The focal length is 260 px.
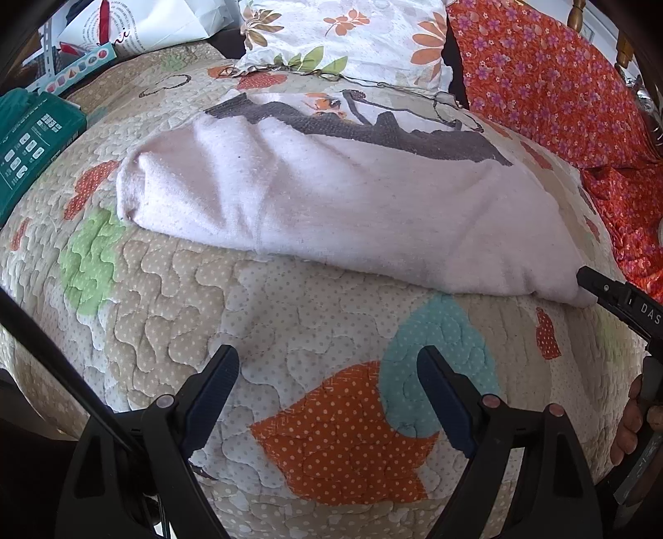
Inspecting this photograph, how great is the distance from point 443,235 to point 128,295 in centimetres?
20.0

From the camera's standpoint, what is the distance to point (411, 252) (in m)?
0.13

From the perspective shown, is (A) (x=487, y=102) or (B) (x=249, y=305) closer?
(B) (x=249, y=305)

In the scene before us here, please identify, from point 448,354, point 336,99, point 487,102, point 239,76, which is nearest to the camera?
point 448,354

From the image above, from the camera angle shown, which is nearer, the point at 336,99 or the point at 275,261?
the point at 275,261

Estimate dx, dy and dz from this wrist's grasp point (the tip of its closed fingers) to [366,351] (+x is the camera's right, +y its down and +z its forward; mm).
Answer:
(20, 4, 0)

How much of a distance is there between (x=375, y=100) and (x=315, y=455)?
433mm

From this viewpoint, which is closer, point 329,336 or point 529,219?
point 329,336

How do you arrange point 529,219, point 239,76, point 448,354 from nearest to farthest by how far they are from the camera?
point 448,354 → point 529,219 → point 239,76

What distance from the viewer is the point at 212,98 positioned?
0.910ft

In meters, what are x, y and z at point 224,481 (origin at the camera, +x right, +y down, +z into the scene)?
(-0.052, 0.102, 0.090)

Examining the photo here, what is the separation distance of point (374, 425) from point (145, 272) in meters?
0.16

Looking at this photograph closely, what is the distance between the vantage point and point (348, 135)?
20.5 cm

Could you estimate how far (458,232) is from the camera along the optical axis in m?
0.15

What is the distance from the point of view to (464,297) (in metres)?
0.15

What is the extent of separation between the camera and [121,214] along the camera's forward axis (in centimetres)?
12.7

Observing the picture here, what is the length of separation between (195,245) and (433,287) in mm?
155

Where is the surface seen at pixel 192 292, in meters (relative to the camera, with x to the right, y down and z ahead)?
(-0.078, 0.008, 0.133)

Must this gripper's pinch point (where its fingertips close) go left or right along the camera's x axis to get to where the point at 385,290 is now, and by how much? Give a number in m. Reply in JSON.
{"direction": "right", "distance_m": 0.036}

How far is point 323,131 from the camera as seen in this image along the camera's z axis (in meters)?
0.20

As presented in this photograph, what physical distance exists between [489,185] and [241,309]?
238 millimetres

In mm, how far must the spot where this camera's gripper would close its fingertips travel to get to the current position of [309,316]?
19

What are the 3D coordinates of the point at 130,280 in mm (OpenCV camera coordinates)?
(-126, 1, 128)

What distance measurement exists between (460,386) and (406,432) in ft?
0.18

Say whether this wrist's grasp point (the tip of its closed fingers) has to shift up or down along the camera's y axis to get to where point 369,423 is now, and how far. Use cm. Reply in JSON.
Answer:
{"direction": "down", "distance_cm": 3.9}

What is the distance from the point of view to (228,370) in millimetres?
99

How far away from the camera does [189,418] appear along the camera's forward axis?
6.2 cm
